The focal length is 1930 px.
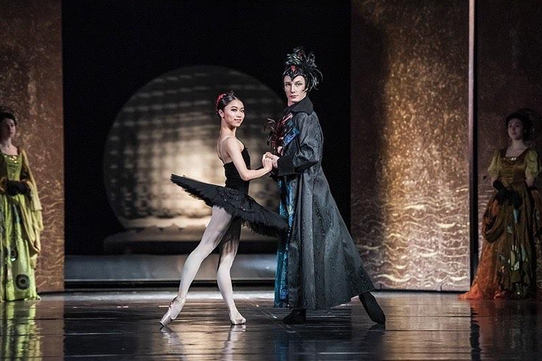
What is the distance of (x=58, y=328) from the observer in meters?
9.45

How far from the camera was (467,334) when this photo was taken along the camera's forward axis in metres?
8.73

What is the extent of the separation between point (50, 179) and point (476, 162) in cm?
334

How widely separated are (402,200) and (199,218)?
2.58 metres

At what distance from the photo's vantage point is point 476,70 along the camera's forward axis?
14.9 m

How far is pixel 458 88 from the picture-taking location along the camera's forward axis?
594 inches

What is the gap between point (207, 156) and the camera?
17.5 meters

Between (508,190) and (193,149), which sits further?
(193,149)

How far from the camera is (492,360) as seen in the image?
6.96 metres

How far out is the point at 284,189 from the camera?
971 cm

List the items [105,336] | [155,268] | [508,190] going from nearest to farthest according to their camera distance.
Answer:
[105,336] < [508,190] < [155,268]

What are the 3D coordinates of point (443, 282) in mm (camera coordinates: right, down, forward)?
(1357, 803, 15179)

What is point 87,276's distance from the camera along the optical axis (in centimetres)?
1677

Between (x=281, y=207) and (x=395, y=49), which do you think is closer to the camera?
(x=281, y=207)

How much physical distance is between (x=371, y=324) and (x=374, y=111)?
19.8 ft

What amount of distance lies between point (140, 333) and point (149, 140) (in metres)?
8.42

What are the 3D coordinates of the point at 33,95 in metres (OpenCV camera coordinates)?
(-1.85, -0.66, 15.06)

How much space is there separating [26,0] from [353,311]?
4940 mm

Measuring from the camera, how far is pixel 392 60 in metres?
15.5

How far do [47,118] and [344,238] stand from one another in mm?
6000

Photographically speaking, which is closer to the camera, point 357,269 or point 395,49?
point 357,269

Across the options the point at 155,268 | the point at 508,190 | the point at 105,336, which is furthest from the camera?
the point at 155,268

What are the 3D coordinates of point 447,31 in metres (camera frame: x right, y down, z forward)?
(1.39, -1.17, 15.21)
